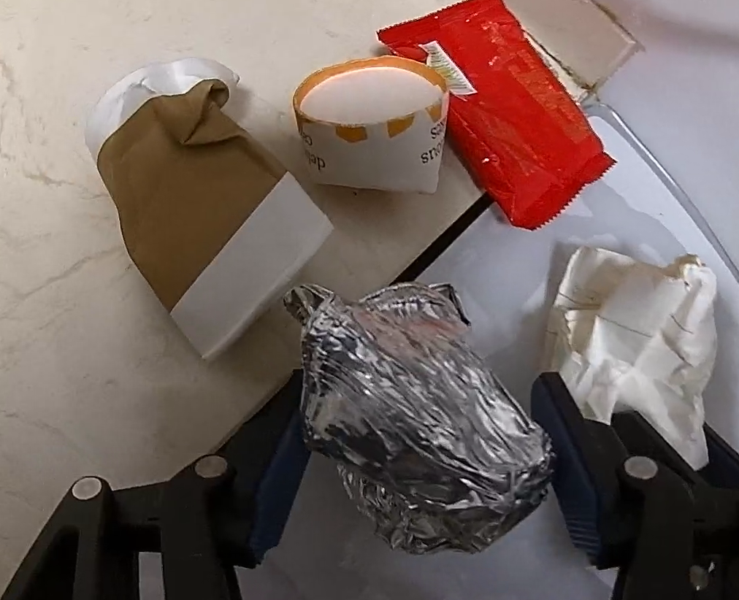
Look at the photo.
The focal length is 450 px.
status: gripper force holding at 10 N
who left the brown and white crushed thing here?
can't tell from the photo who left it there.
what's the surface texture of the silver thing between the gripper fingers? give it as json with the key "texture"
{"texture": "crinkled"}
Report the depth value at the crumpled foil wad @ x=419, y=421. Give it in centimetres. A rough figure will do. Digits only.
9
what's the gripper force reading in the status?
10 N
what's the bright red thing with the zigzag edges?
a red plastic wrapper
How far off is the red wrapper @ x=507, y=122 from whoever took this picture (centimetres)? A rough figure will do. Digits only.
15
